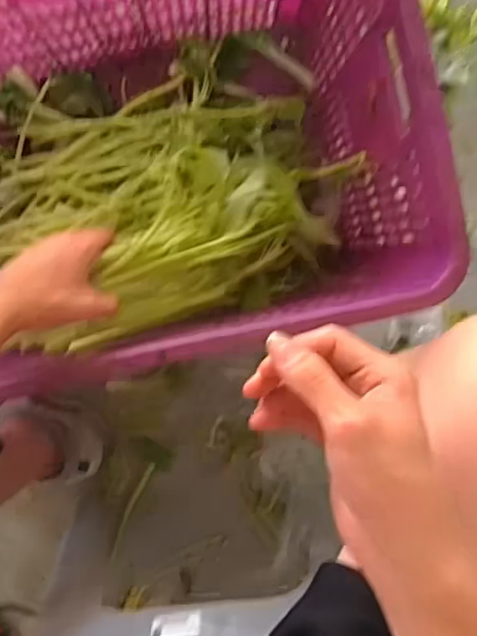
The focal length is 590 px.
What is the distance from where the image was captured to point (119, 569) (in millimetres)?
931

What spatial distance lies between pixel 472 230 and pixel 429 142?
1.338 ft

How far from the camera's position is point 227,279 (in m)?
0.646

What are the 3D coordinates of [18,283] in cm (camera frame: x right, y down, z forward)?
(-18.0, -2.9, 46.5)

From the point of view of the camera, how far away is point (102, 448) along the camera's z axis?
0.885m

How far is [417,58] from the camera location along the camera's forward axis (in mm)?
502

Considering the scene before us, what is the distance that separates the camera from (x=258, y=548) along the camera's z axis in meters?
0.912

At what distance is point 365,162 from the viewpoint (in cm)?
69.5

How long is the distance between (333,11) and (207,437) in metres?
0.617

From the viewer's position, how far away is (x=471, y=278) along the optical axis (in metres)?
0.879

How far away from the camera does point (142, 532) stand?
36.44 inches

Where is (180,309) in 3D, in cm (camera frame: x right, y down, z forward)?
(-6.6, -1.1, 64.3)

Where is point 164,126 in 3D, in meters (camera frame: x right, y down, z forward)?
(-0.103, -0.264, 0.782)

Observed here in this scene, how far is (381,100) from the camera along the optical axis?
23.65 inches

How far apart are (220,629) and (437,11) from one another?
0.847 meters

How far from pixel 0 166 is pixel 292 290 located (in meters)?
0.480

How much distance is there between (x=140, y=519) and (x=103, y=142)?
0.575 meters
